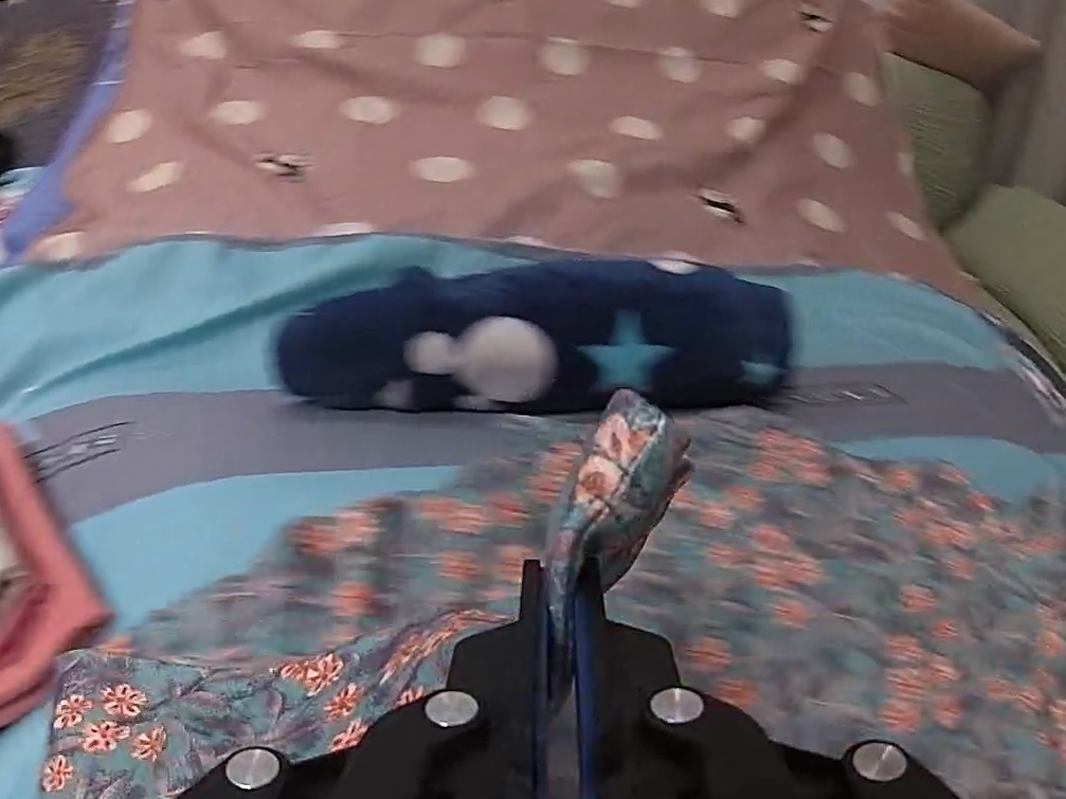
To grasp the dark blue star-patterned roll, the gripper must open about 0.096 m.
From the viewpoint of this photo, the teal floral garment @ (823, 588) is 0.299 m away.
